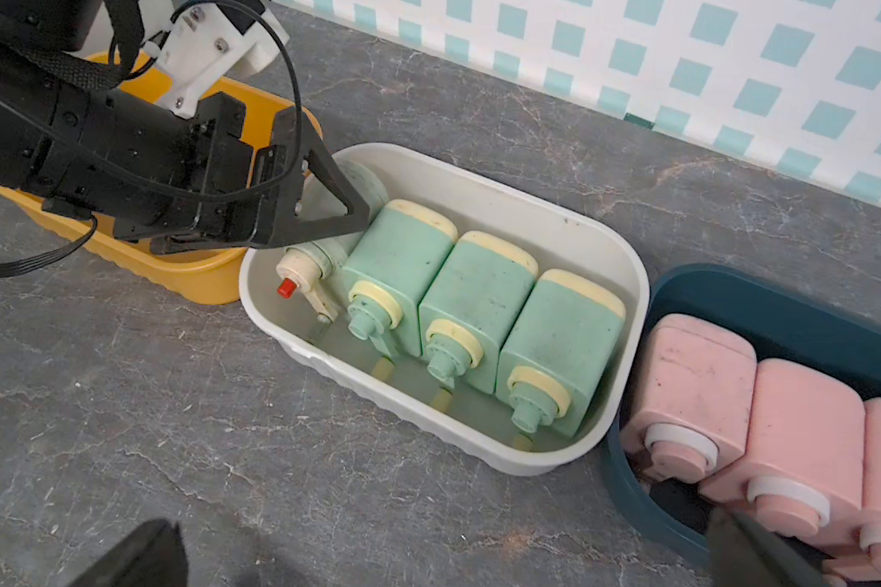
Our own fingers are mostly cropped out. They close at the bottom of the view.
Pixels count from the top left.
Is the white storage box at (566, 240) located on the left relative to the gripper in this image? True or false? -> False.
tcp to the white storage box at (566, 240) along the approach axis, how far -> 0.290 m.
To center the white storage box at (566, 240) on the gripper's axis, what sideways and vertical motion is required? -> Right by 0.088 m, down by 0.075 m.
